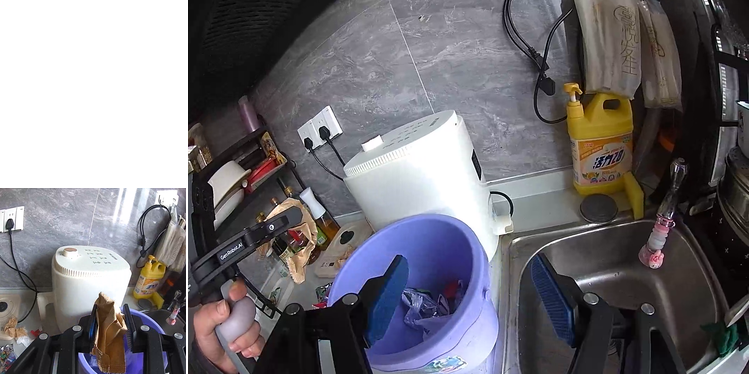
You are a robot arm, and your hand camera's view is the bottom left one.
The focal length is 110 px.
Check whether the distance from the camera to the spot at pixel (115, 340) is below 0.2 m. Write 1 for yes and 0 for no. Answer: 1
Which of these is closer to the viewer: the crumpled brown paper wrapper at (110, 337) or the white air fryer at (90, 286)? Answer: crumpled brown paper wrapper
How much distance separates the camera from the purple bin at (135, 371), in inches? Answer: 8.1
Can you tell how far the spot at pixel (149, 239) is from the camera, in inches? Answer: 17.9
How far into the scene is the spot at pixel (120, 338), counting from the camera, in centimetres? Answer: 8.0
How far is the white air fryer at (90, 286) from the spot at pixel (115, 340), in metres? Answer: 0.151
